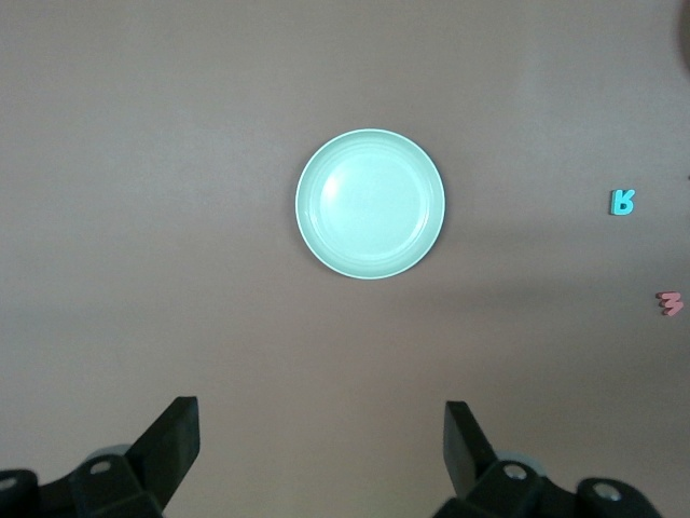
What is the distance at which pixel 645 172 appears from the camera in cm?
57.1

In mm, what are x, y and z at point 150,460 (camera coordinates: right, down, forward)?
(-55, 55, 115)

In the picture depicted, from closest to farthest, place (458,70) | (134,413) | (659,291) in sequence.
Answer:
(458,70) < (659,291) < (134,413)

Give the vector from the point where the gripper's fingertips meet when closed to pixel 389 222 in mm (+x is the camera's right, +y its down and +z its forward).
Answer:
(68, -119, 418)

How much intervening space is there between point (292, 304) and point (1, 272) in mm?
432

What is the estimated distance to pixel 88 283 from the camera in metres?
0.610

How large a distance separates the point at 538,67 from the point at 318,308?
0.444m

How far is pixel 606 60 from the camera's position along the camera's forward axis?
54.9cm

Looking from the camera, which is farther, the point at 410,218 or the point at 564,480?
the point at 564,480

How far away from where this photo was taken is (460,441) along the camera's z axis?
12.7 cm

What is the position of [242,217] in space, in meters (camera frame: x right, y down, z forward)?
(-0.150, -0.065, 0.591)

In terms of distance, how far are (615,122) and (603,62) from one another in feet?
0.264

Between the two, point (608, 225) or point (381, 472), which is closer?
point (608, 225)

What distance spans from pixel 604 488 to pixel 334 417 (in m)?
0.576

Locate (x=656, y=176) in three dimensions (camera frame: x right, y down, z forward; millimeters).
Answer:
(425, -120, 572)

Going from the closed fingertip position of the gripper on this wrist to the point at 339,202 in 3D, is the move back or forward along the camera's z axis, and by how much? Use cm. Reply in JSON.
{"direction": "forward", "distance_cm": 41.6}

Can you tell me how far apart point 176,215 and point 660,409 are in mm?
772

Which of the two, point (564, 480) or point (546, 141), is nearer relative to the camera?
point (546, 141)

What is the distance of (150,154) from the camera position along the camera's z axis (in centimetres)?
57.9

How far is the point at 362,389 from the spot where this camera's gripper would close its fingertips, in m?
0.482

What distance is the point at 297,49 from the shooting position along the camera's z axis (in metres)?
0.554

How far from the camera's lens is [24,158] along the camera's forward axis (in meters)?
0.583

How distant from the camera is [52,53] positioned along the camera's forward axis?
56.1cm

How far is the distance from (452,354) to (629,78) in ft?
1.460

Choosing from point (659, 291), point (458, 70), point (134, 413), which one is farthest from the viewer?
point (134, 413)

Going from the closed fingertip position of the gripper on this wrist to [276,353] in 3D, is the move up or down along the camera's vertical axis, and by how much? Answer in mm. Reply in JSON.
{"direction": "down", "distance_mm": 71}

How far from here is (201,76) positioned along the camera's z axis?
0.561m
